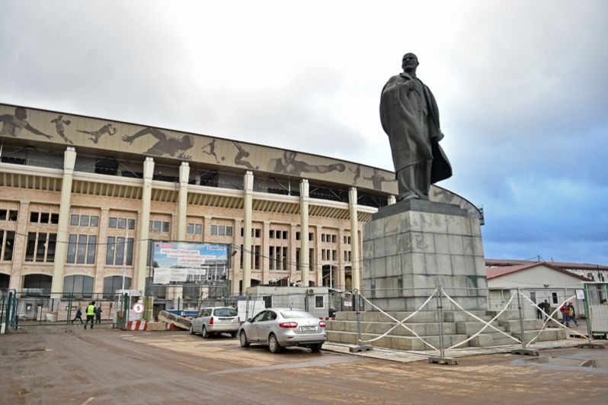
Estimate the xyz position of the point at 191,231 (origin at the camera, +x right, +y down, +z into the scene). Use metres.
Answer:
(-12.90, 3.32, 50.81)

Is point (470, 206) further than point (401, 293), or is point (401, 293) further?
point (470, 206)

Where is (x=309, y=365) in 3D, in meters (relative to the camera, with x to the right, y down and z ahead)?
(0.13, 3.80, 10.32)

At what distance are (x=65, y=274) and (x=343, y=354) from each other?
40051 mm

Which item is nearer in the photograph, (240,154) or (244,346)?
(244,346)

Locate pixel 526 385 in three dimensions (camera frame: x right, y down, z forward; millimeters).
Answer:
(3587, 2943, 7125)

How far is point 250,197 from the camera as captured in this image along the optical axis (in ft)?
168

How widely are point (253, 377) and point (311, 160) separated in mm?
47441

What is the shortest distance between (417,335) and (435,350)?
22.8 inches

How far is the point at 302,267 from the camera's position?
53.2 meters

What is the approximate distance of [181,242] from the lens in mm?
34469

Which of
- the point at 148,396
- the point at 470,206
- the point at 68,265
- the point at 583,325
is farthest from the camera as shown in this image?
the point at 470,206

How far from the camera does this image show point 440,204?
14.4 meters

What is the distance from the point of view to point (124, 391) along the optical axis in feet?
23.8

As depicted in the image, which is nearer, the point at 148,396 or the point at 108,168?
the point at 148,396

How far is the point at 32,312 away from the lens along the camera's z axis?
126 ft

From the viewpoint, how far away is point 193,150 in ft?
160

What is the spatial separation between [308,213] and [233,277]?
12.7 metres

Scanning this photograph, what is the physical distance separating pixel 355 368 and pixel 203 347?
7717 millimetres

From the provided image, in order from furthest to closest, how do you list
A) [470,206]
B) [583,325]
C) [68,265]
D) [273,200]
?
[470,206], [273,200], [68,265], [583,325]

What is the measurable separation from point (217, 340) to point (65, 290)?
31.7 metres

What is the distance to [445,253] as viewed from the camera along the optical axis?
13.9m

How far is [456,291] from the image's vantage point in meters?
13.5
